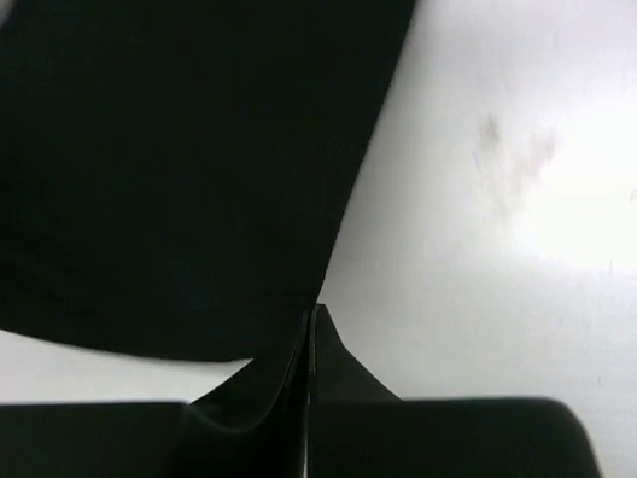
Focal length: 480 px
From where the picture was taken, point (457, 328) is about 27.7 cm away.
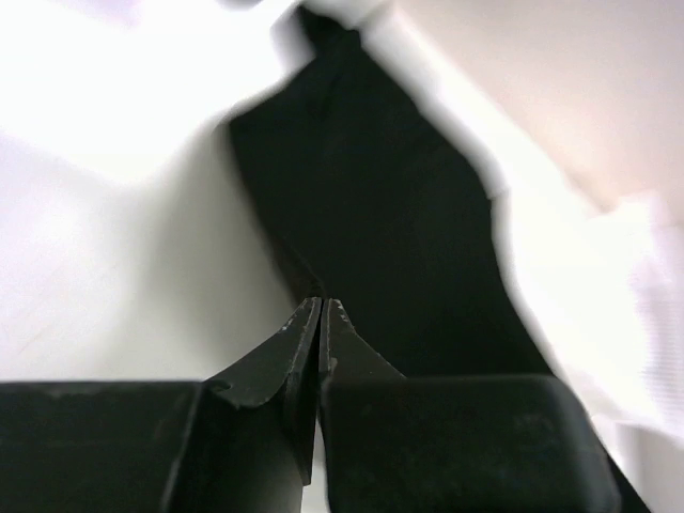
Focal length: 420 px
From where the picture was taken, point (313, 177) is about 37.5 cm away.
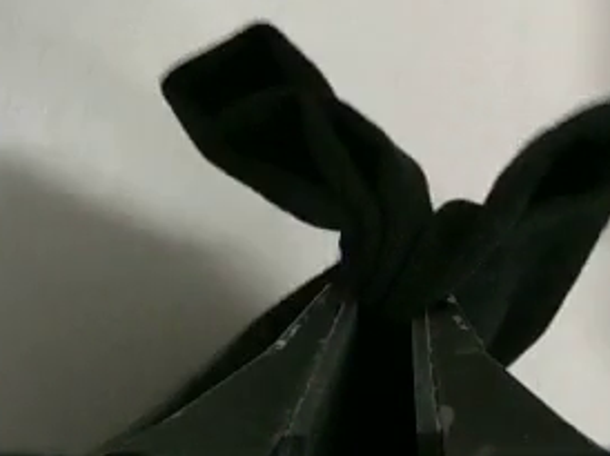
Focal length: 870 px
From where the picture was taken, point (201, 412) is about 9.2 cm away.
